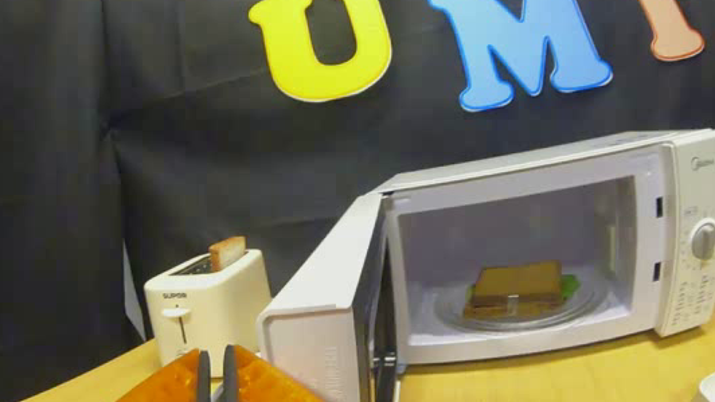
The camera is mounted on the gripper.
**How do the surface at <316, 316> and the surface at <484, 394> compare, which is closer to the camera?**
The surface at <316, 316>, by the look of it.

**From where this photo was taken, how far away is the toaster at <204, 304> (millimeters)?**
Its depth is about 502mm.

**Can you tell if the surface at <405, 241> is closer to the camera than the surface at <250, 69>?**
Yes.

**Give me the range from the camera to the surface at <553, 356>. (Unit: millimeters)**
Close to 458mm.

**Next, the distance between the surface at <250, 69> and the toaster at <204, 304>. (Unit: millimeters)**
I get 672mm.

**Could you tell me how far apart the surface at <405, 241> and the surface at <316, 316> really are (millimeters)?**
It's about 329mm.

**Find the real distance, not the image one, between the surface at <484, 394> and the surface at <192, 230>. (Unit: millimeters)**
My estimate is 809mm.

